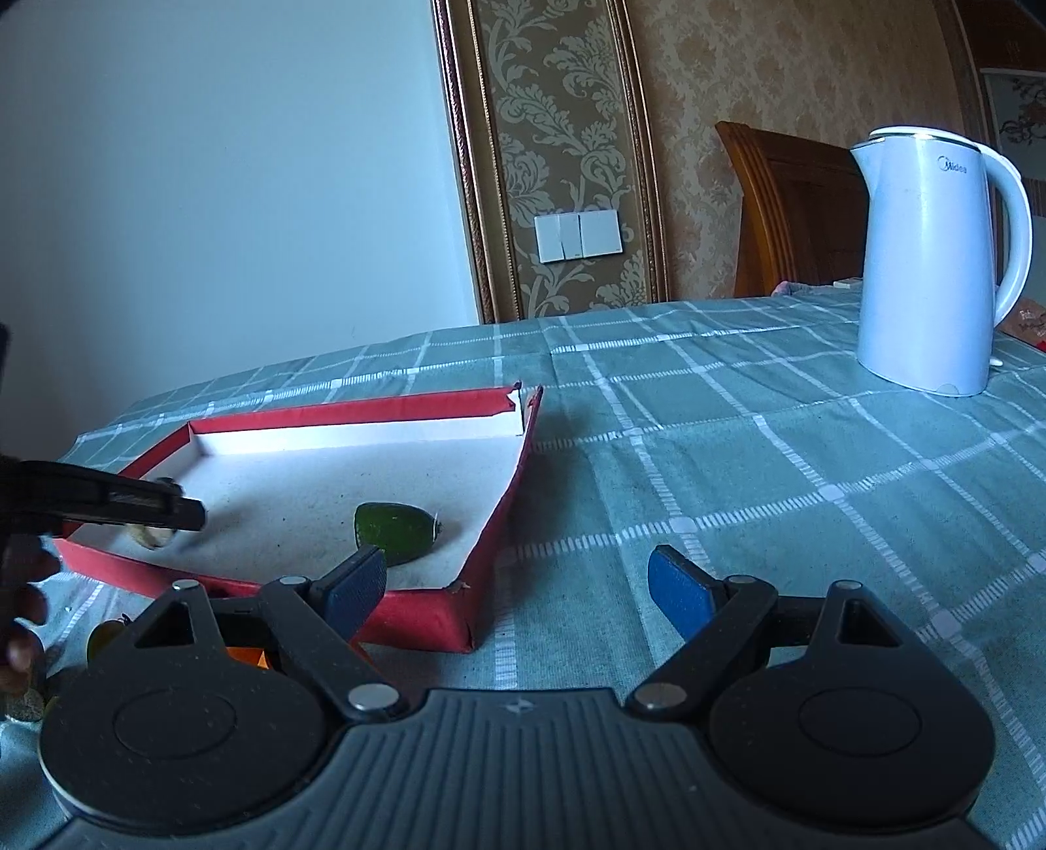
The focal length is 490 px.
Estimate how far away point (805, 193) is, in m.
0.962
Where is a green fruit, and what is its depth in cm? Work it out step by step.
Pixel: (393, 528)
Opposite edges: (395, 566), (398, 503)
Size in the image = sqrt((398 - 395)**2 + (566 - 503)**2) = 63 px
Actual size ~ 3.0 cm
Depth = focal length * actual size / size in the image = 490 * 3.0 / 63 = 23.3 cm
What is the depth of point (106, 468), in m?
0.407
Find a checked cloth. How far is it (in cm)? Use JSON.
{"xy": [752, 458], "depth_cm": 27.6}
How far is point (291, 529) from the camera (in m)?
0.267
